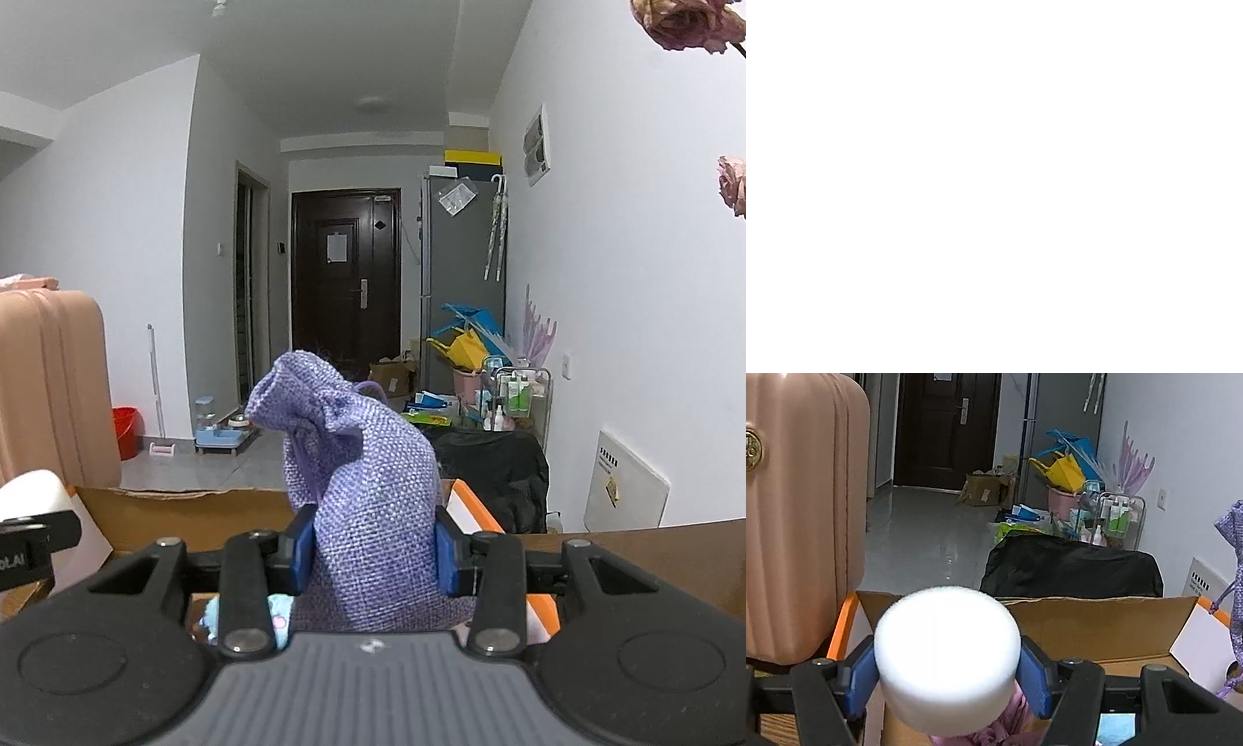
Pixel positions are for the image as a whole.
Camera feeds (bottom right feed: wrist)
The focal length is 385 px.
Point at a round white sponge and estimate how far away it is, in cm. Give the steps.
Position in the image: (946, 659)
Edges: (876, 662), (1018, 662)
Size in pixels = 1018 - 876 = 142 px
True size ~ 4.9 cm
Depth = focal length * true size / size in pixels = 385 * 4.9 / 142 = 13.3 cm
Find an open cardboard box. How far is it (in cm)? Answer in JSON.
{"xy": [1095, 623], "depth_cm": 31.4}
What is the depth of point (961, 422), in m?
4.314
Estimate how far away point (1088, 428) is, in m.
2.571
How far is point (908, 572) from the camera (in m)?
2.409
